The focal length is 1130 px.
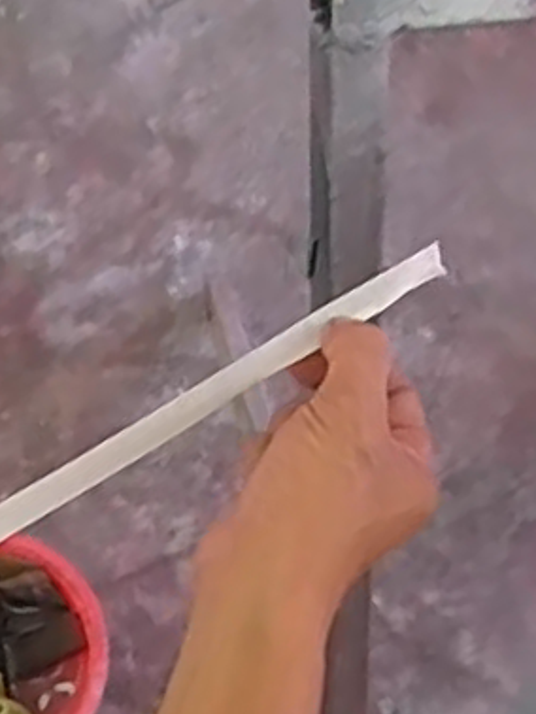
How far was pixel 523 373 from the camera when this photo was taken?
148.8cm

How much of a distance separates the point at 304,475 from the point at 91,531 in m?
0.98

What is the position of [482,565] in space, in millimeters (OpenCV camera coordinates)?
(262, 259, 1409)

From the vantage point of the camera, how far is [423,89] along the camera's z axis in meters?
1.61

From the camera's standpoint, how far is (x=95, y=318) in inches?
57.09

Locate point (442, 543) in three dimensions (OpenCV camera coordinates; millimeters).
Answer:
(214, 232, 1413)

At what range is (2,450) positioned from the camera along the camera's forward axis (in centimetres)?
137.0

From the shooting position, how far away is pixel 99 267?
4.870ft

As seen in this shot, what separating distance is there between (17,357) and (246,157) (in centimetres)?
40.4

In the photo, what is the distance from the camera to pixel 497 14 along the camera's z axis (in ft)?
1.69

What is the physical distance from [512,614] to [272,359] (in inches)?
39.37

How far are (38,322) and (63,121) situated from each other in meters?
0.28

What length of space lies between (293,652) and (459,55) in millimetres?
1358

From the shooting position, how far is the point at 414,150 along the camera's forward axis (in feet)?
5.28

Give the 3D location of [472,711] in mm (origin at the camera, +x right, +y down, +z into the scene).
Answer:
(244, 422, 1343)

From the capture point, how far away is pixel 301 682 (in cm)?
39.3

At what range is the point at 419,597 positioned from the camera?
54.20 inches
